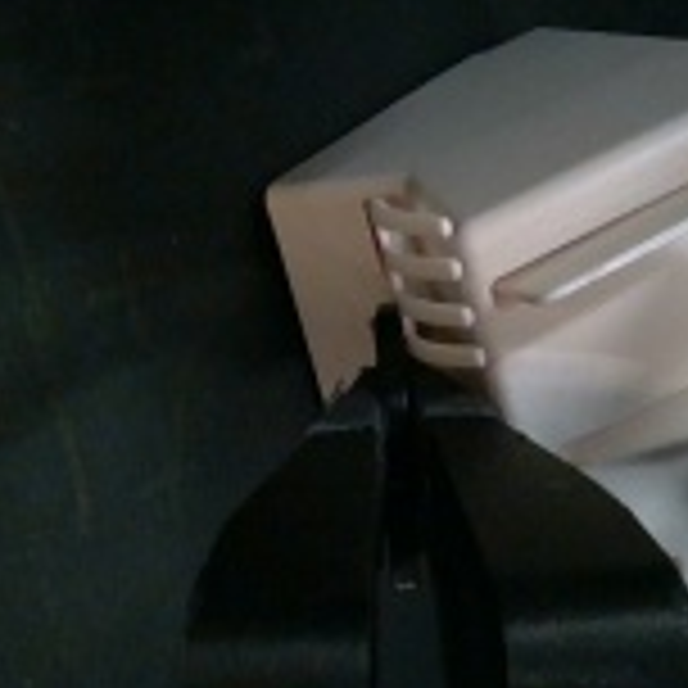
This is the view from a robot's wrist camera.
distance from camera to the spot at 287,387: 207 mm.
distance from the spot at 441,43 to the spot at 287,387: 101 mm.
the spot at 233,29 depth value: 193 mm.
